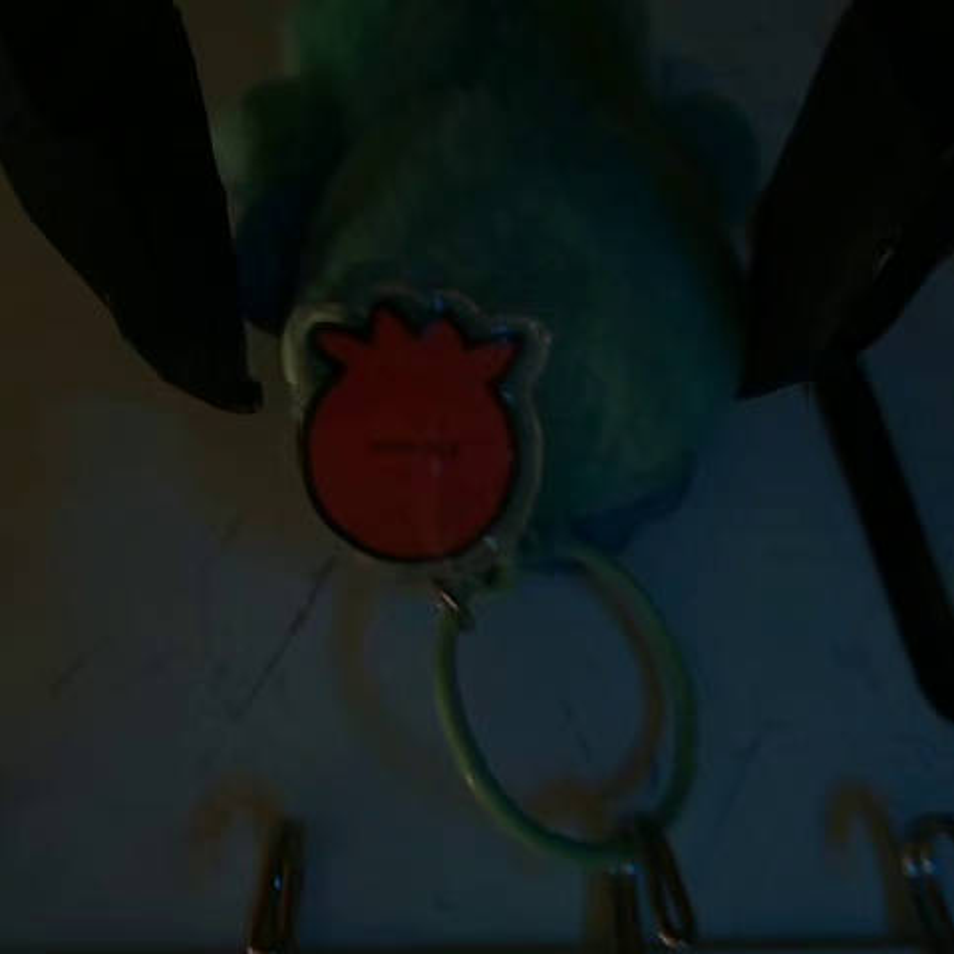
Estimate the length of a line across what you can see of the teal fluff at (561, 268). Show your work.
True size ≈ 5.4 cm
Endpoints: (245, 268), (738, 268)
Size in the image = 738 - 245 = 493 px
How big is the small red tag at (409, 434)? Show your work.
True size ≈ 2.4 cm
Endpoints: (406, 561), (413, 327)
Size in the image = √((413 - 406)² + (561 - 327)²) = 234 px
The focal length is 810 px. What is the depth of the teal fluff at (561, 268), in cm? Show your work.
Depth = focal length × true size / size in the image = 810 × 5.4 / 493 = 8.9 cm
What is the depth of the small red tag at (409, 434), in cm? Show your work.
Depth = focal length × true size / size in the image = 810 × 2.4 / 234 = 8.3 cm
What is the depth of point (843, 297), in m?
0.08
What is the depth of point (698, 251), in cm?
8.8
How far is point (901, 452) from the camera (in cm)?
10.9
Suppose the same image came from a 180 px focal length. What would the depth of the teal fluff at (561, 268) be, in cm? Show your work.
Depth = focal length × true size / size in the image = 180 × 5.4 / 493 = 2.0 cm
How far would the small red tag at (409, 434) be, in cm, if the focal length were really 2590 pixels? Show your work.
Depth = focal length × true size / size in the image = 2590 × 2.4 / 234 = 26.6 cm
